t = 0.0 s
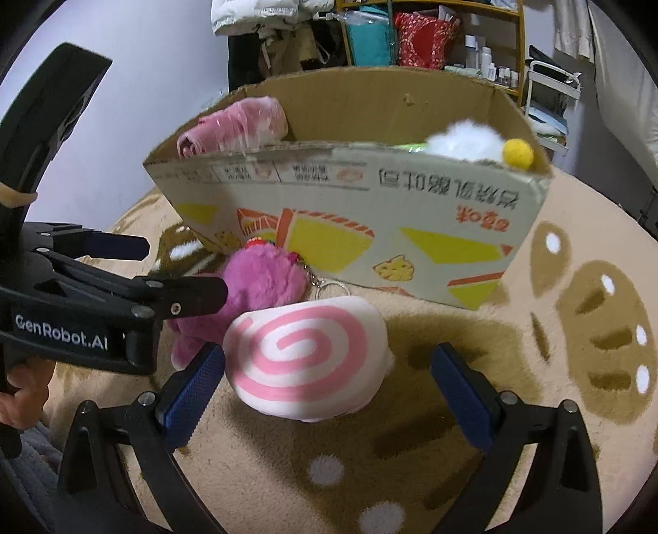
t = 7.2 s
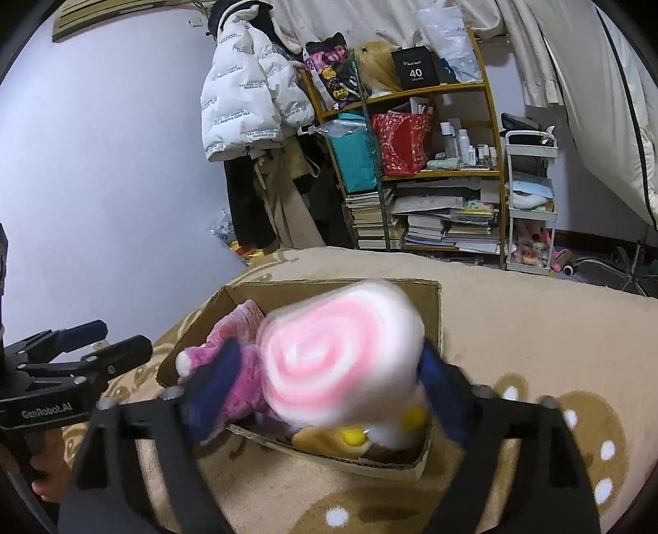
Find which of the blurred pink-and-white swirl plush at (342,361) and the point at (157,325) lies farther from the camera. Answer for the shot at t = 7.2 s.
The point at (157,325)
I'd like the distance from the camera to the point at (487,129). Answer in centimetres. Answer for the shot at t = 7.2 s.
77.0 cm
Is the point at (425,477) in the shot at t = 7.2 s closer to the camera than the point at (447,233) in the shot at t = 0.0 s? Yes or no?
No
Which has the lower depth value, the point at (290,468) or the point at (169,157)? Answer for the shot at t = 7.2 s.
The point at (290,468)
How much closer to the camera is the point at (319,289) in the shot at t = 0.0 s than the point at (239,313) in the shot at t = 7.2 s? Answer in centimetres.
7.6 cm
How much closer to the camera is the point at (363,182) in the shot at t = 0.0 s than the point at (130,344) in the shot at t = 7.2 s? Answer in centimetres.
2.1 cm
